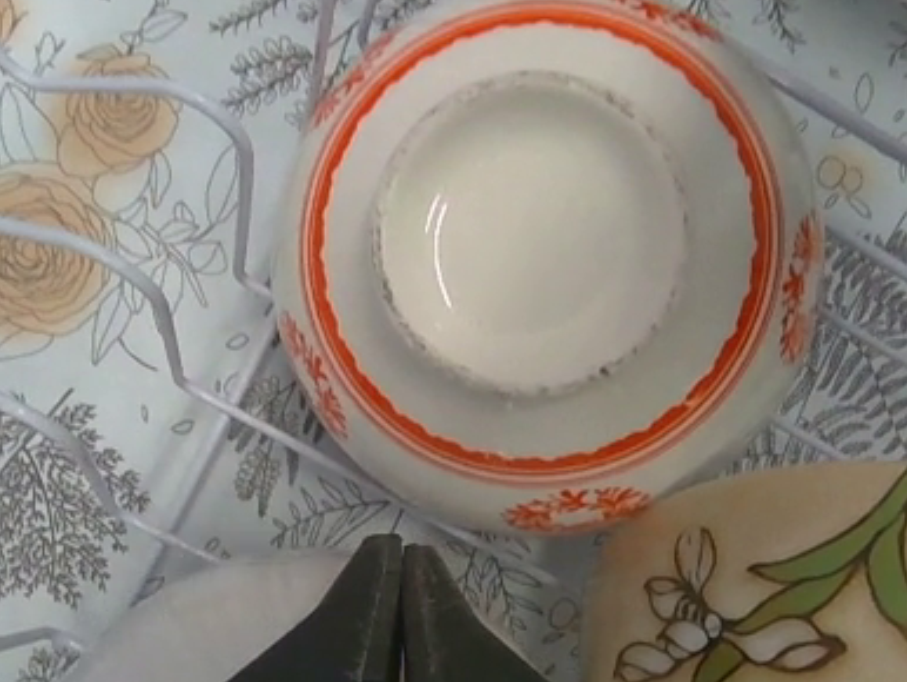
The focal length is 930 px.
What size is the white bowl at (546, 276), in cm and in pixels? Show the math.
Actual size ~ 9.8 cm
Edges: (311, 396), (781, 106)
Size in the image = sqrt((781 - 311)**2 + (396 - 106)**2) = 552 px
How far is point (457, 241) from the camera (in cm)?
14.1
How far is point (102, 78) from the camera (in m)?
0.22
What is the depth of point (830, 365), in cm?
24.9
